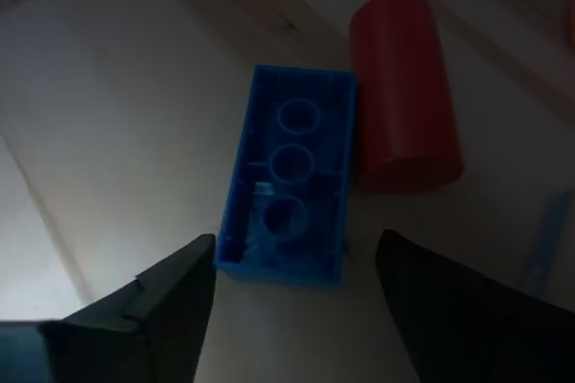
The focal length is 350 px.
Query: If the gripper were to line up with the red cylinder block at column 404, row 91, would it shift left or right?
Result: Right
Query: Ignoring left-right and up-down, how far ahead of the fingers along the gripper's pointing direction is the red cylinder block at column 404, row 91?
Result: Roughly 0.7 centimetres
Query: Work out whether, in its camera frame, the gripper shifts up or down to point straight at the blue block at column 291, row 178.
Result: Up
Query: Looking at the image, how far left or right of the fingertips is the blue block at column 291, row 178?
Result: 0.2 centimetres to the left
